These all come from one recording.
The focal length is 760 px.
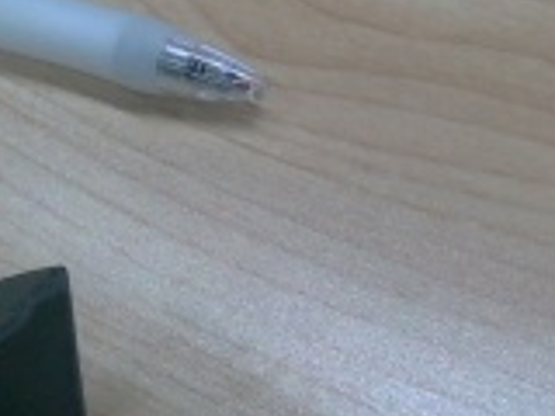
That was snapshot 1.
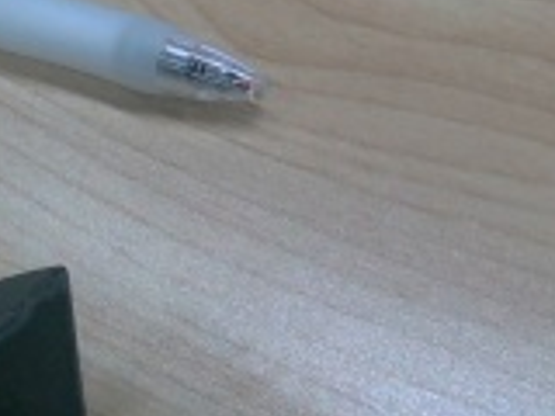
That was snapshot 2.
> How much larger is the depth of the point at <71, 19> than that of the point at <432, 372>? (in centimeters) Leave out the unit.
2.5
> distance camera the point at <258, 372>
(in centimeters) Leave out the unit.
10.3
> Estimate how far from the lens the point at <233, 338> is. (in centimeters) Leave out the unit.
10.6
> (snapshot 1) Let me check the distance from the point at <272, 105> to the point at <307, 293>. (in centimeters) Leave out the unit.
3.4
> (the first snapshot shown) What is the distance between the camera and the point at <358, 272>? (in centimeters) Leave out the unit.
11.0
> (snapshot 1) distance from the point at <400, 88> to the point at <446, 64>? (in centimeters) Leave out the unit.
0.9
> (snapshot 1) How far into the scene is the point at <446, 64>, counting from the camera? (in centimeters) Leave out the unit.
12.7
